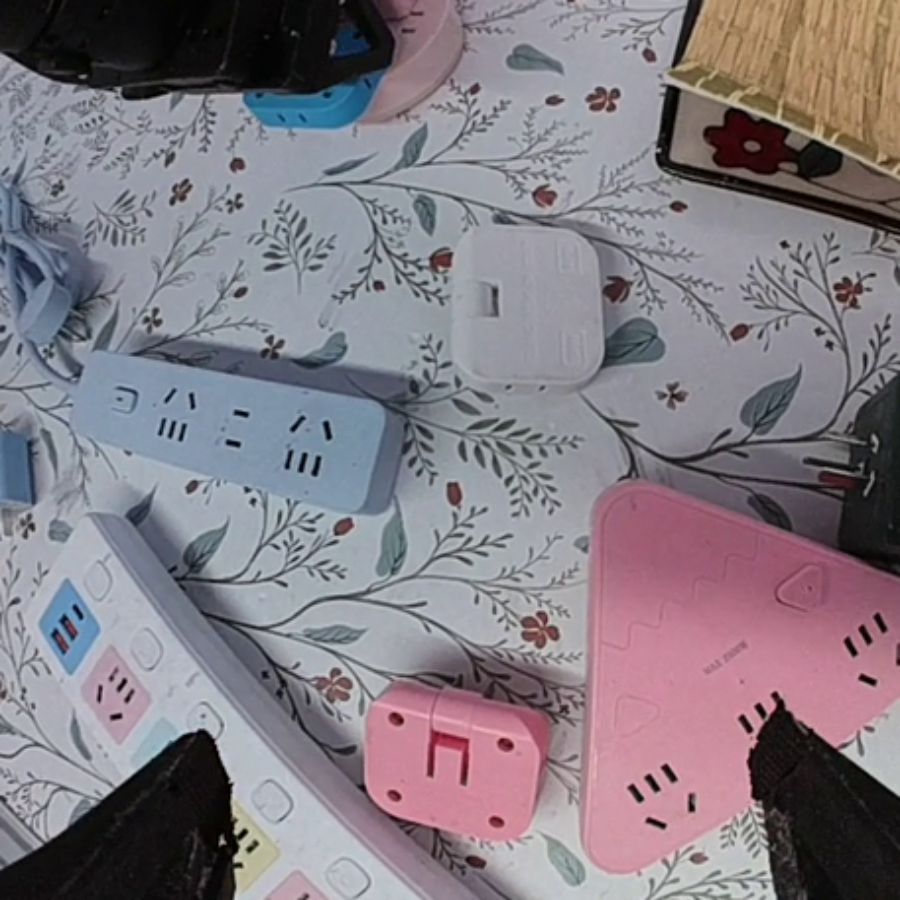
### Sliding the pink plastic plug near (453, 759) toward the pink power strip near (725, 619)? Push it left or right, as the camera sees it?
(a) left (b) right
(b)

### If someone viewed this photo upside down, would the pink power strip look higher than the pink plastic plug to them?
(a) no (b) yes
(a)

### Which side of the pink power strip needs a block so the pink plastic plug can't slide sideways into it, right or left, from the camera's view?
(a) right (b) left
(b)

